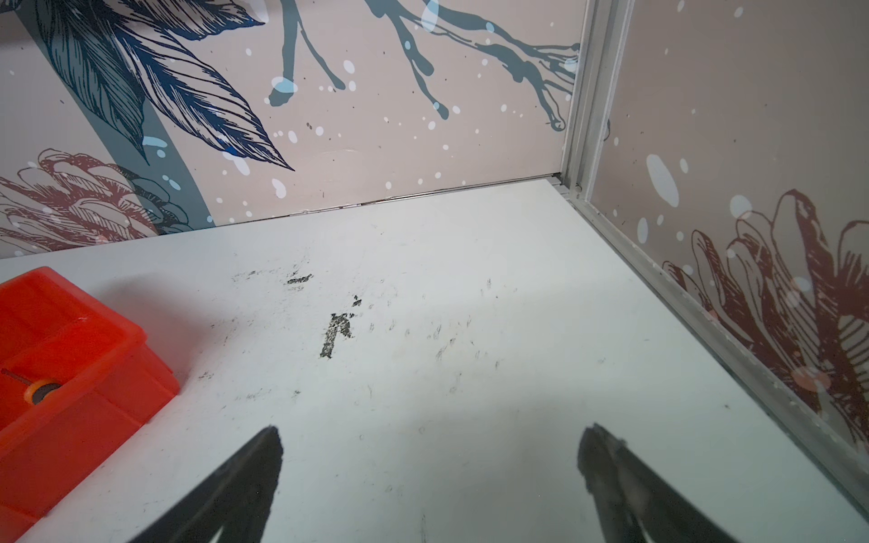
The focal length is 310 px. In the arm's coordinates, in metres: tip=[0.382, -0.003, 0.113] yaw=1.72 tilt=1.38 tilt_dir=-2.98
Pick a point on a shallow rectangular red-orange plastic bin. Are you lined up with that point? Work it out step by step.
Shallow rectangular red-orange plastic bin: at (88, 347)
Spot straight below the gripper: (441, 540)
Gap right in the image ≈ -0.314 m
Gap up in the image ≈ 0.134 m
Image right, in the arm's axes = (cos(yaw), sin(yaw)) = (cos(1.72), sin(1.72)) = (-0.149, 0.989)
Image up, in the arm's axes = (-sin(yaw), cos(yaw)) = (-0.989, -0.149)
Move = gap right · image right + gap up · image up = -0.314 · (-0.149, 0.989) + 0.134 · (-0.989, -0.149) = (-0.086, -0.331) m
New position = tip + move = (0.382, -0.003) + (-0.086, -0.331) = (0.296, -0.334) m
Length of the move = √((-0.086)² + (-0.331)²) = 0.342 m
Lined up (within 0.02 m)? 0.342 ≥ 0.02, so no
